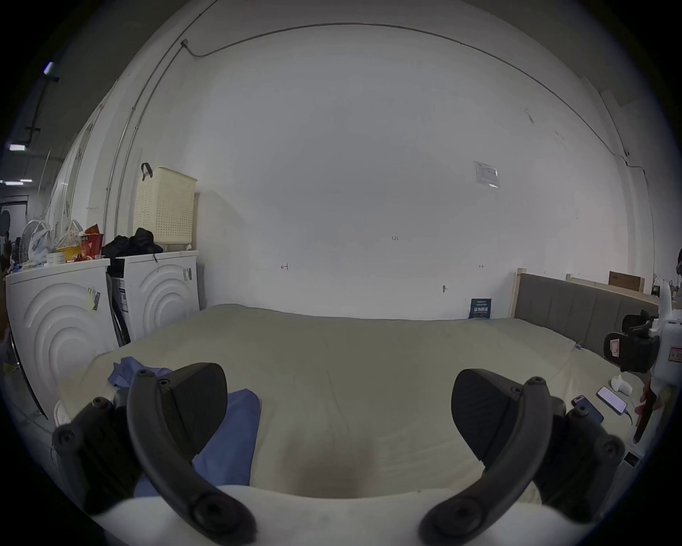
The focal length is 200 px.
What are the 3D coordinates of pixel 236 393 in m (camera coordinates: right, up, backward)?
(-0.245, -0.278, -0.374)

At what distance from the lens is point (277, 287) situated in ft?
3.901

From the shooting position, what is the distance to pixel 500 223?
3.512ft

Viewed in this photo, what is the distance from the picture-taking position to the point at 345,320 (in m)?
1.059

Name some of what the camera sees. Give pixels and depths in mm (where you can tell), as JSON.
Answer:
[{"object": "cream basket", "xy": [165, 206]}, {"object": "shirt", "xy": [237, 436], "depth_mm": 280}]

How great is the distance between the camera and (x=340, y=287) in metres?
1.167

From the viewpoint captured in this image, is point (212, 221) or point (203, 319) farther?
point (212, 221)

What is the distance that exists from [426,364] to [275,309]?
0.924 meters

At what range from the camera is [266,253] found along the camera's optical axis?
1.173m

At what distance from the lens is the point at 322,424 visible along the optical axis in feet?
1.177

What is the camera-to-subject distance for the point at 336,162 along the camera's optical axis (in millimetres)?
1092

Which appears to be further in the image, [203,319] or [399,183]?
[399,183]

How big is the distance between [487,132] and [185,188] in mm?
2157

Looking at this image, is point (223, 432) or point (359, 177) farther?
point (359, 177)

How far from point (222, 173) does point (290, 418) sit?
1.458 m

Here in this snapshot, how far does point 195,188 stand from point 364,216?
3.838ft

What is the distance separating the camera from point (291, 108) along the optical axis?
3.471 ft

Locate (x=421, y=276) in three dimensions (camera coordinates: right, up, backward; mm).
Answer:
(474, -16, -1138)
